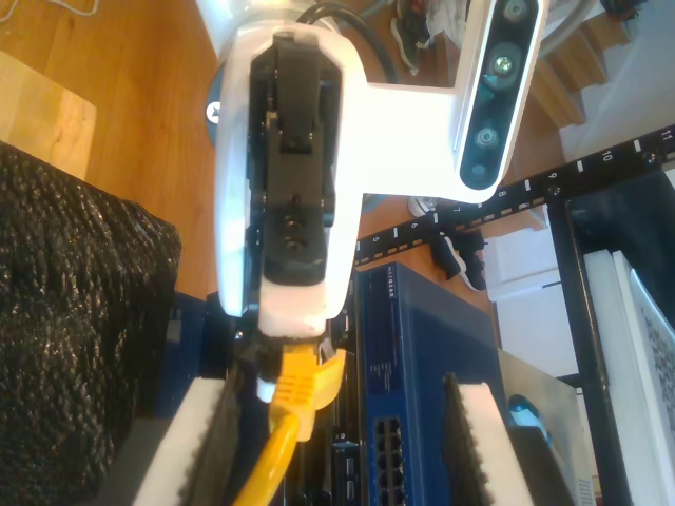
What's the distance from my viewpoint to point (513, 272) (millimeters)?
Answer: I'd estimate 3811 mm.
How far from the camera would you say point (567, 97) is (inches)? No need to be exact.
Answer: It's about 171 in away.
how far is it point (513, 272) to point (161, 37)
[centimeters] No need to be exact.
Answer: Roughly 242 cm.
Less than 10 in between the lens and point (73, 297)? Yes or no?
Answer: No
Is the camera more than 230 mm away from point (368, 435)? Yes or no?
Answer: Yes
